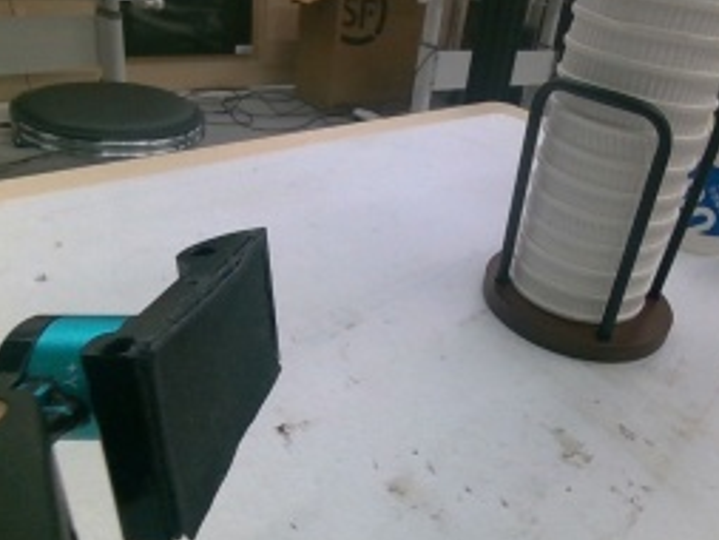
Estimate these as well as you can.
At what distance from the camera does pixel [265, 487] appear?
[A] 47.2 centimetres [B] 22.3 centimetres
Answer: B
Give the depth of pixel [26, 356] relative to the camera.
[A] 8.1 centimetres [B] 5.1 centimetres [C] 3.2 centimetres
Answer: A
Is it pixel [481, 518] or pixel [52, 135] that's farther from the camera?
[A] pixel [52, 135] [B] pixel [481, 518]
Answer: A
